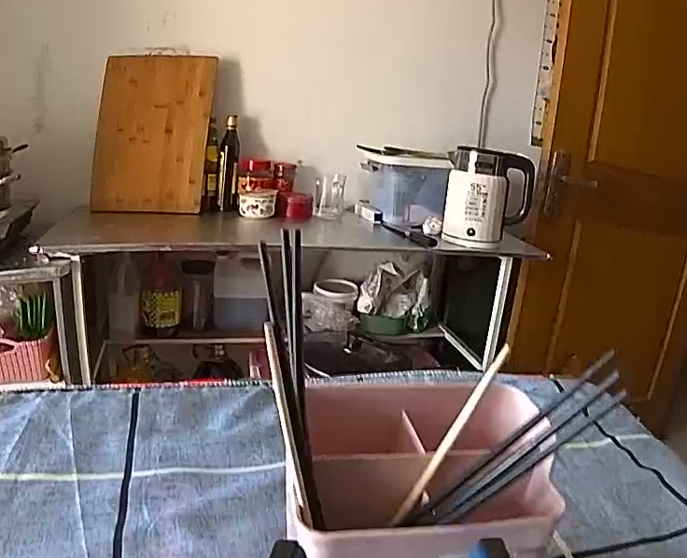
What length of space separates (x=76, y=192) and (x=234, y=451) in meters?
1.271

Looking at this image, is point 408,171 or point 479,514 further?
point 408,171

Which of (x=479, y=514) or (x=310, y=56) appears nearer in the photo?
(x=479, y=514)

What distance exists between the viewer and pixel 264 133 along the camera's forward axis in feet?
5.208

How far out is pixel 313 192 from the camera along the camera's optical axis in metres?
1.662

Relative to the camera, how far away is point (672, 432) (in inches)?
79.40

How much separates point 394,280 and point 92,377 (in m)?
0.869

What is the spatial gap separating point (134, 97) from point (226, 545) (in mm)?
1356

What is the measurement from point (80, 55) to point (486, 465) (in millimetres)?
1564

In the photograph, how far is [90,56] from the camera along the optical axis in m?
1.402

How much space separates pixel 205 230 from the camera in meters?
1.310

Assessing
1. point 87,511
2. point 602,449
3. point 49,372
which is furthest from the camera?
point 49,372

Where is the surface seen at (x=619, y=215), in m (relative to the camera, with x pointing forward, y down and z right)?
(1.538, -0.217, 0.788)

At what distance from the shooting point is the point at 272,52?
5.024 feet

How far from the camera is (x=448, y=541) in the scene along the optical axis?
0.257 m

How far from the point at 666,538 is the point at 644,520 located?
0.094 feet

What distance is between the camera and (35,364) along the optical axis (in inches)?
44.13

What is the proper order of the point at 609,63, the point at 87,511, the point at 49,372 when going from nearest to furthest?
the point at 87,511 → the point at 49,372 → the point at 609,63

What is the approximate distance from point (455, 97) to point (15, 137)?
128.0cm

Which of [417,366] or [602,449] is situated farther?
[417,366]

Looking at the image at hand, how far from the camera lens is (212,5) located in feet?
4.759

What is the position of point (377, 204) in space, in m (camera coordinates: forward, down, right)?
(1.569, -0.205, 0.090)

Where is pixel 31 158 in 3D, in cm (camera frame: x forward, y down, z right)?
(142.8, -38.1, -86.7)
